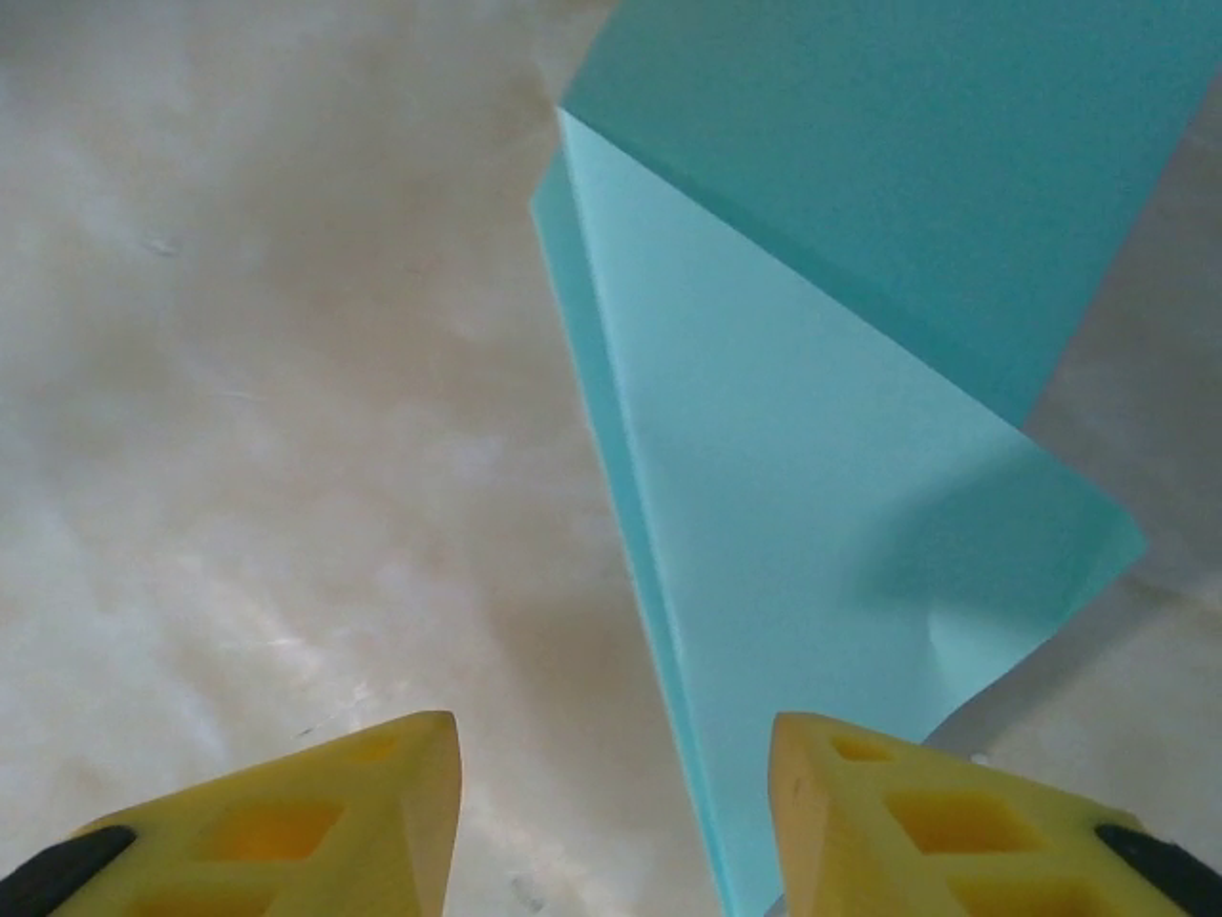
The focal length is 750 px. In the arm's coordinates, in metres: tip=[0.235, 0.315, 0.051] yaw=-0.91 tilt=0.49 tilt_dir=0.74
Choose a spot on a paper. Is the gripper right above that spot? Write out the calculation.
Paper: pixel (825, 285)
Where the gripper would land: (623, 670)
Gap right in the picture: about 0.036 m
Gap up in the picture: about 0.069 m
Picture right, in the arm's axes = (cos(yaw), sin(yaw)) = (cos(-0.91), sin(-0.91)) = (0.614, -0.790)
Picture up, in the arm's axes = (-sin(yaw), cos(yaw)) = (0.790, 0.614)
Move = gap right * picture right + gap up * picture up = 0.036 * (0.614, -0.790) + 0.069 * (0.790, 0.614) = (0.077, 0.014) m
Target = tip + move = (0.235, 0.315) + (0.077, 0.014) = (0.312, 0.329) m
Distance to move = sqrt(0.077^2 + 0.014^2) = 0.078 m
Lined up (within 0.02 m)? 0.078 >= 0.02, so no
